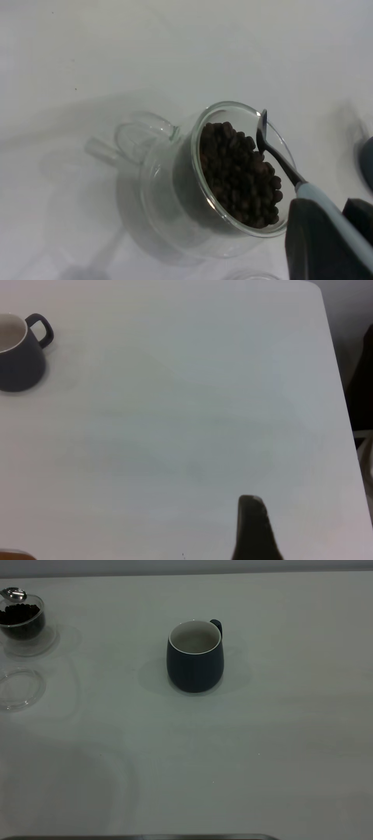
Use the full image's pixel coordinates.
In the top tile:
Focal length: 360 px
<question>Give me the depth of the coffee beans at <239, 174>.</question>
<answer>23 cm.</answer>
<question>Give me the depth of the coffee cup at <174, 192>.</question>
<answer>24 cm.</answer>
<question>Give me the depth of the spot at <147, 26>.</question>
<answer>35 cm.</answer>
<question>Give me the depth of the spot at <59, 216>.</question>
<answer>23 cm.</answer>
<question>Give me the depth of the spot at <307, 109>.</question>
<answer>45 cm.</answer>
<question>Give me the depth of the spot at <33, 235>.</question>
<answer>22 cm.</answer>
